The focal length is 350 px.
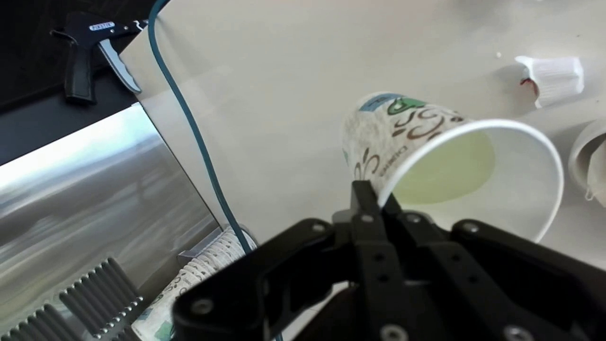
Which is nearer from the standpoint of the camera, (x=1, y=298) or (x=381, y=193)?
(x=381, y=193)

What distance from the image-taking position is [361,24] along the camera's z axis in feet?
1.108

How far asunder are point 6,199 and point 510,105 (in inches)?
25.62

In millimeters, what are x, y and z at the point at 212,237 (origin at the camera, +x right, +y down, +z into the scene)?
(-189, 134, 700)

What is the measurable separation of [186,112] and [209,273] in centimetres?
30.4

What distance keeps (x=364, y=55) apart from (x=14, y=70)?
277.9cm

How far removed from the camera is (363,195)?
14.9 centimetres

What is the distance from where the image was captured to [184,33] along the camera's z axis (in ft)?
1.598

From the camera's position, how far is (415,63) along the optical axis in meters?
0.328

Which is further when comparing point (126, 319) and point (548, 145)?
point (126, 319)

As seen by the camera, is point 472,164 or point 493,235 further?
point 472,164

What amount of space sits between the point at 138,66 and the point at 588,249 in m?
0.668

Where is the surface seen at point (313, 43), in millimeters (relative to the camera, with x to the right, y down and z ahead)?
(8, -140, 378)

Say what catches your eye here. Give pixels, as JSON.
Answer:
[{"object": "teal cable", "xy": [189, 113]}]

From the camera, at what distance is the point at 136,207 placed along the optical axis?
623 mm

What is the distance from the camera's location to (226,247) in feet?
2.153

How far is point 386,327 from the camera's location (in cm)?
7.0

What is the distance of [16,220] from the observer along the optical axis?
508 millimetres
